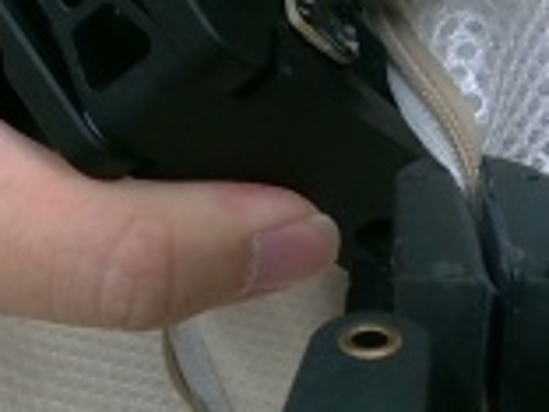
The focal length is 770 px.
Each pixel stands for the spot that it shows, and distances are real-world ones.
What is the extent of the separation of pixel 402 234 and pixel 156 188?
0.112 feet

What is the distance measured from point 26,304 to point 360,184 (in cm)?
3.9

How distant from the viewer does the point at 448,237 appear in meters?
0.099

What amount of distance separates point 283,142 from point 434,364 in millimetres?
33

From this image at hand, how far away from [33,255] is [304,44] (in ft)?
0.115

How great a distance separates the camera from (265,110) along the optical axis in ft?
0.263

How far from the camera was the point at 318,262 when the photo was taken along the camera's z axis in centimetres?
9.1

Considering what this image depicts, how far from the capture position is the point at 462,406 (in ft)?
0.304

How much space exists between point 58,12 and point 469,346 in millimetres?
59

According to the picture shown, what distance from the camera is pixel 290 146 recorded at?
0.278 feet

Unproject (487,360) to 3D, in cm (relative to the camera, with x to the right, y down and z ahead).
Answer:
(2.7, 2.0, 9.6)

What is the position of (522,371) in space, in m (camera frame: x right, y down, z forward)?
(0.031, 0.020, 0.091)

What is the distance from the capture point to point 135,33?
0.080 metres

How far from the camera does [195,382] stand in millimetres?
209

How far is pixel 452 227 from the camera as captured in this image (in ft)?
0.333

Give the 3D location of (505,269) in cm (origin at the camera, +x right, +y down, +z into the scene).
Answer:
(2.9, 0.8, 9.4)

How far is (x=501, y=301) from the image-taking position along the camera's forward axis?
0.094 meters
